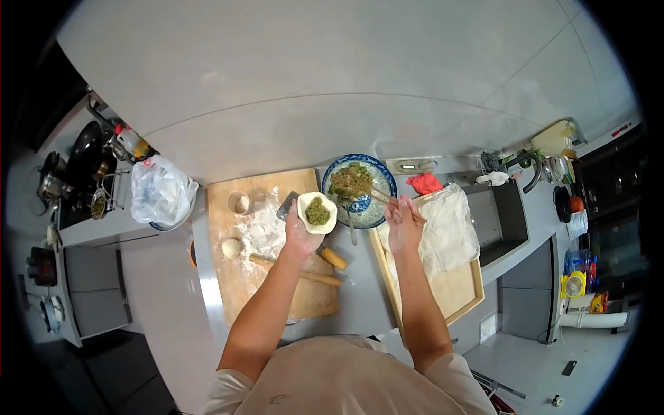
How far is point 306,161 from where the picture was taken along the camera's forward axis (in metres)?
0.660

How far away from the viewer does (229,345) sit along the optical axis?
292 millimetres

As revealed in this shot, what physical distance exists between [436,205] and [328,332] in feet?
1.828

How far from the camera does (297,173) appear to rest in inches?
25.64

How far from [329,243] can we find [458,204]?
19.45 inches

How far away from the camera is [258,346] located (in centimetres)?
29.6

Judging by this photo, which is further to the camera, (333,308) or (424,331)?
(333,308)

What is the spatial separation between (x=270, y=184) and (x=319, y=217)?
233 millimetres

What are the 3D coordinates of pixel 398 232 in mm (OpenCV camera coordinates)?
(153, 52, 470)

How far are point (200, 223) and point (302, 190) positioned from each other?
1.157ft

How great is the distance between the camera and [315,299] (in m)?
0.596

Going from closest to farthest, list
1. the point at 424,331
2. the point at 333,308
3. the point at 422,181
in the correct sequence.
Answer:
the point at 424,331, the point at 333,308, the point at 422,181

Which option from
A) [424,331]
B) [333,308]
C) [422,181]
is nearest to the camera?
[424,331]

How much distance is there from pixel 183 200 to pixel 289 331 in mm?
512

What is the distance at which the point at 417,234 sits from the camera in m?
0.450

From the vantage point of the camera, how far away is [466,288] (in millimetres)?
679

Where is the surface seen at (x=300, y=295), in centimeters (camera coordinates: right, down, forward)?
(-9.2, 25.8, 60.1)

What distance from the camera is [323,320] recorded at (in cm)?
59.5

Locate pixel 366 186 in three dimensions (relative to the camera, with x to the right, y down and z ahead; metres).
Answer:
(0.108, -0.072, 0.649)

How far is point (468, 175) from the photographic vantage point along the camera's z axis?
2.656 ft

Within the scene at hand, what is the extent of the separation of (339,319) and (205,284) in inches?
17.37

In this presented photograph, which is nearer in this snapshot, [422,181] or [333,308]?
[333,308]
